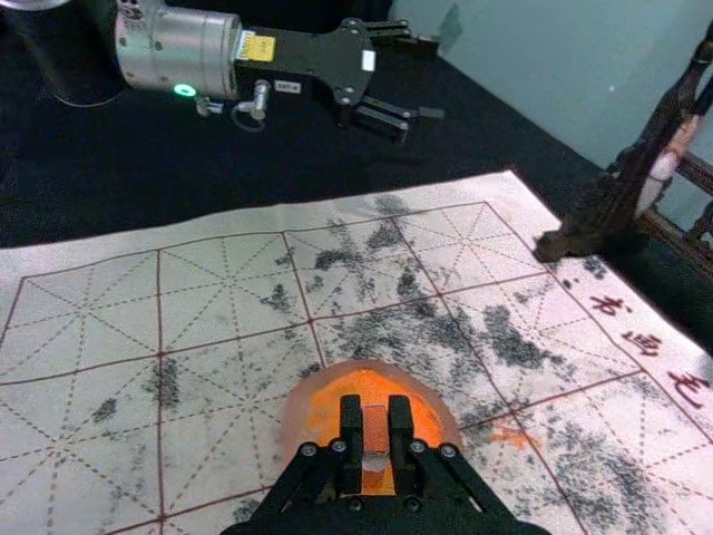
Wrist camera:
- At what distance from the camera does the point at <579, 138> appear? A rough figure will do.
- 494 millimeters
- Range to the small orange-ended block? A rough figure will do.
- 152 millimeters
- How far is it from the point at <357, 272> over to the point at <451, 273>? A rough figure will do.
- 75 millimeters
